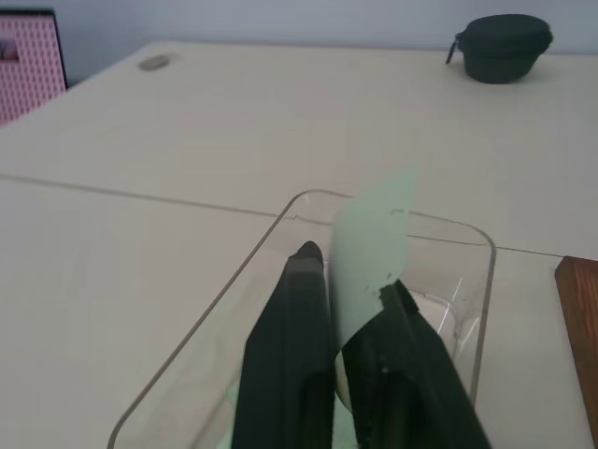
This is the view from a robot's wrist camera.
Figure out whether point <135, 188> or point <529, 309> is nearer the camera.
Point <529, 309>
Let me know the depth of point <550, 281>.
Approximately 262 mm
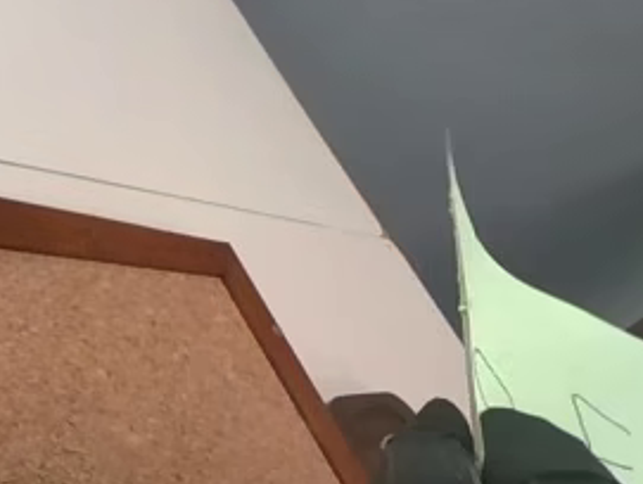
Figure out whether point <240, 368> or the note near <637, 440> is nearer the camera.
The note near <637, 440>
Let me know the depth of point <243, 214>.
Approximately 456 mm
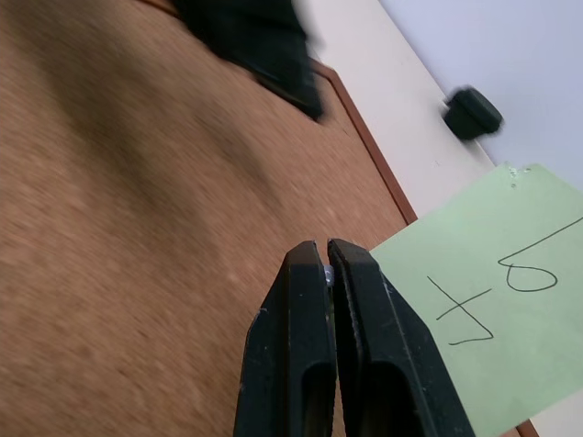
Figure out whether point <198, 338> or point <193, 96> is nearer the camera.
Point <198, 338>
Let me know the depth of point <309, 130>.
Approximately 255 mm
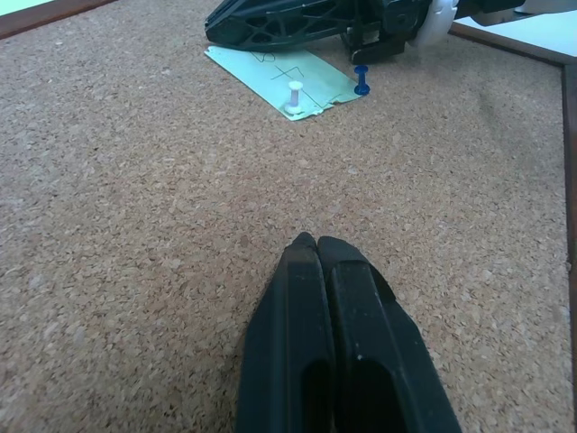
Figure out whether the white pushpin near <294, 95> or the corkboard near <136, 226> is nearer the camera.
The corkboard
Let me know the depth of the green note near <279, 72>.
Approximately 177 mm
